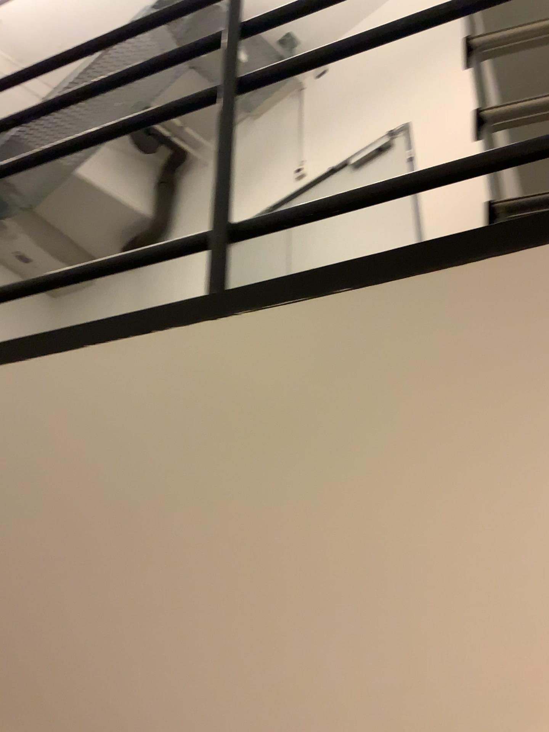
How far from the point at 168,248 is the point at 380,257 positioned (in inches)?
16.9

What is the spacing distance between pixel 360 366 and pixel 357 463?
0.43ft

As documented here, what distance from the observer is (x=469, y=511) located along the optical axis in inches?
25.7

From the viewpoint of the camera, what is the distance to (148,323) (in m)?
0.98

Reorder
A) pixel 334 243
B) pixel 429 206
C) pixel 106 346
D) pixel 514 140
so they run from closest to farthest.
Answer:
pixel 106 346 → pixel 514 140 → pixel 429 206 → pixel 334 243

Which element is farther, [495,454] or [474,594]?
[495,454]

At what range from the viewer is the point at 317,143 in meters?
4.26

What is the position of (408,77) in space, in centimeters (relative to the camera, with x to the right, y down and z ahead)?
(84, -174, 378)

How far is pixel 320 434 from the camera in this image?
0.76 metres

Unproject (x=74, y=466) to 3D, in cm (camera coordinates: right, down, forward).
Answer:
(-29, 16, 89)

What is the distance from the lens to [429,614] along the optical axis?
623 millimetres

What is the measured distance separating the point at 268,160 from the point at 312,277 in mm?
3987

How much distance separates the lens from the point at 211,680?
0.67m

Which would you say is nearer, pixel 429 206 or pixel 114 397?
pixel 114 397

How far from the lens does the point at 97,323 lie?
3.46 ft

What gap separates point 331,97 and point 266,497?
4.10 m

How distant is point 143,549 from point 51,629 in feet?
0.51

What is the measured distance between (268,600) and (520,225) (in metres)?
0.62

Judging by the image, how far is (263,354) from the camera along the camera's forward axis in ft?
2.79

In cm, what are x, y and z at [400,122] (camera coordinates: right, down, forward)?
(77, -144, 373)

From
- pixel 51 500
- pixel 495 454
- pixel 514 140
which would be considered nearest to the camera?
pixel 495 454

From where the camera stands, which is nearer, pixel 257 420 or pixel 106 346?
pixel 257 420

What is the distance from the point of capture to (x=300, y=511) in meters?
0.73
